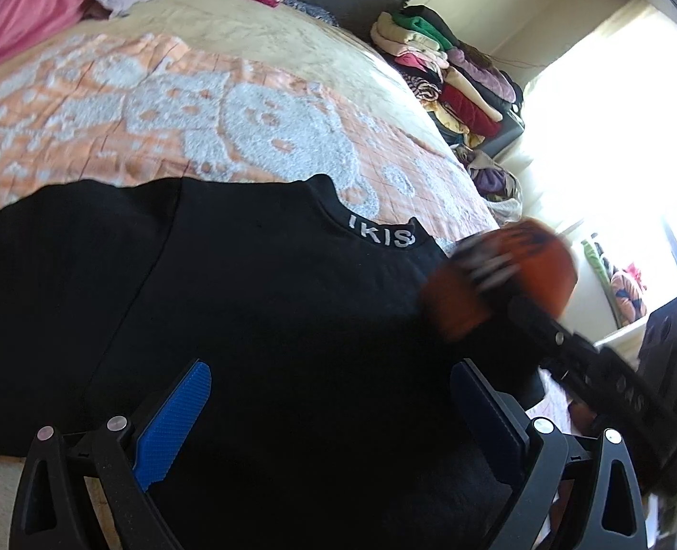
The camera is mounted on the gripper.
### Estimate the extra distance from the camera to the point at <504, 72> compared with the point at <442, 215>.
~1046 mm

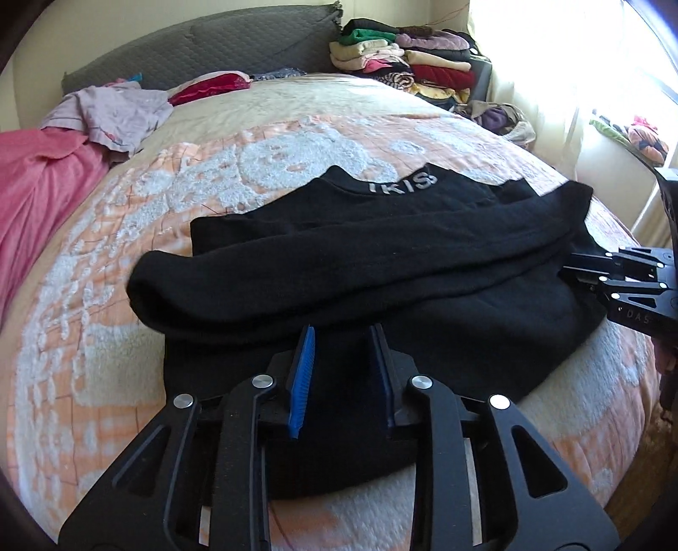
### Estimate the extra distance from the camera to the point at <165, 101> compared with the point at <464, 324>.
~775 mm

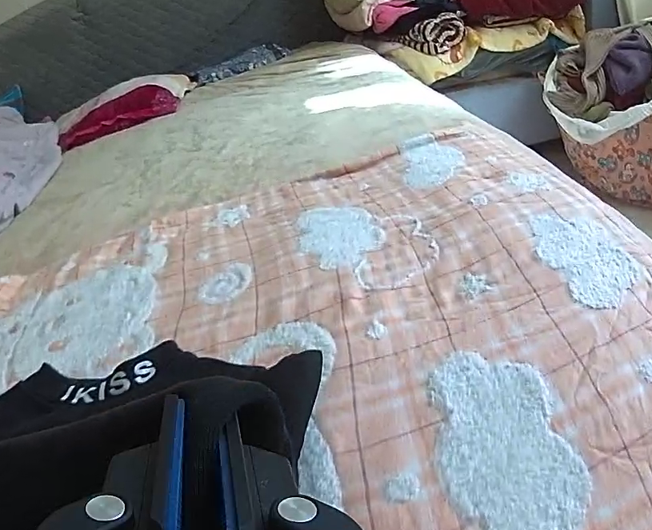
### Estimate the extra distance from the camera to the point at <478, 239> compared with the point at <228, 459>.
~373 mm

